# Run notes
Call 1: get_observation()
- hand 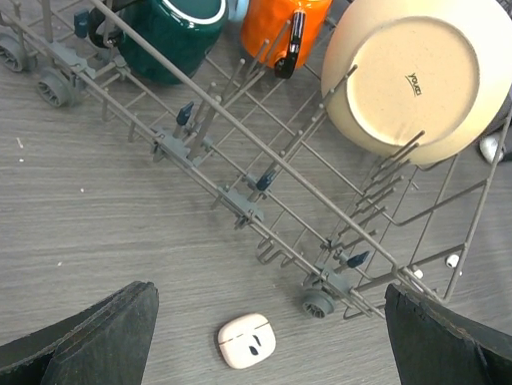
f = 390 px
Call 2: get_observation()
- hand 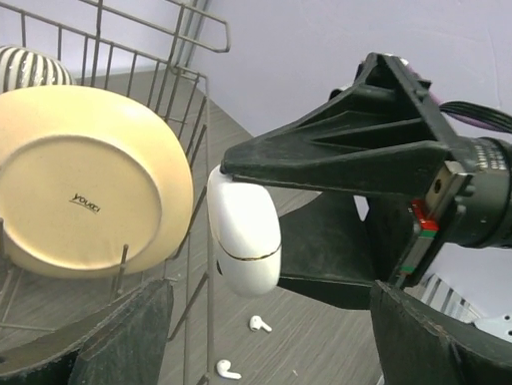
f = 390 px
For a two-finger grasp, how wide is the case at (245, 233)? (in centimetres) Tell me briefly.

Close to 2.4 cm.

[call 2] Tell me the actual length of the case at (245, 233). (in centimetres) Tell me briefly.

Around 4.2 cm, longest side.

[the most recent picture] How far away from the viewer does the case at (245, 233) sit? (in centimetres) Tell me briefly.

Somewhere near 13.4 cm.

